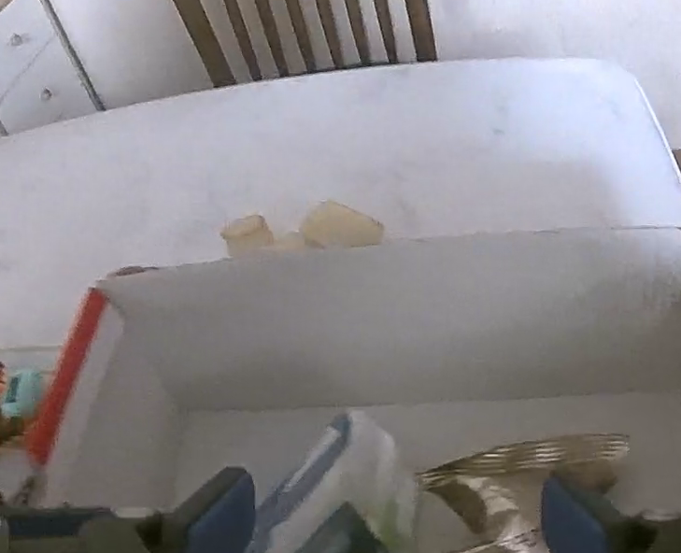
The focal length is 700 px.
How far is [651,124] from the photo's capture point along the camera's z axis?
0.456 meters

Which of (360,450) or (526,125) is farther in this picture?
(526,125)

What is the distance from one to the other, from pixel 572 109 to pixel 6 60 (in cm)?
110.8

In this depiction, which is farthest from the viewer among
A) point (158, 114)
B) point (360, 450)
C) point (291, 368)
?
point (158, 114)

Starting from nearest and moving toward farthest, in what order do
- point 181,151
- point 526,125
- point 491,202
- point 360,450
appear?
point 360,450, point 491,202, point 526,125, point 181,151

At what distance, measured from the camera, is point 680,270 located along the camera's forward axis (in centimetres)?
25.8

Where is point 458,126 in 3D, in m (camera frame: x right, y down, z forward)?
(0.086, -0.113, 0.507)

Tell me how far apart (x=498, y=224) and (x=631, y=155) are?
11.2 centimetres

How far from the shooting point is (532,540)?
0.790 ft

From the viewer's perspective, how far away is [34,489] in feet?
0.849

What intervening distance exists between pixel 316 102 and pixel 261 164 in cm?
8.3

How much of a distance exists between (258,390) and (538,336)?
15.0 centimetres

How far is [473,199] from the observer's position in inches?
17.67

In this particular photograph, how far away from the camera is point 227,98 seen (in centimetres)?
62.8

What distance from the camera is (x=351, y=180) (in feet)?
1.624

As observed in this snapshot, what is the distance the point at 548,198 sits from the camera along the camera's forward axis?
43.1cm

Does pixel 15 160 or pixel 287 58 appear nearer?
pixel 15 160

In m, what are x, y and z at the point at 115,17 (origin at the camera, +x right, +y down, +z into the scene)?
(-0.471, -0.538, 1.322)

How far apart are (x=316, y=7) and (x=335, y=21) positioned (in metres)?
0.047

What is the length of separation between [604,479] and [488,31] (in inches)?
45.01

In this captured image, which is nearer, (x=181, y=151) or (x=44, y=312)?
(x=44, y=312)

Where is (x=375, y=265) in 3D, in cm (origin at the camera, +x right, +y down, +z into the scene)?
(1.4, -0.4, 28.8)

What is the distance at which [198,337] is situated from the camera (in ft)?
1.100
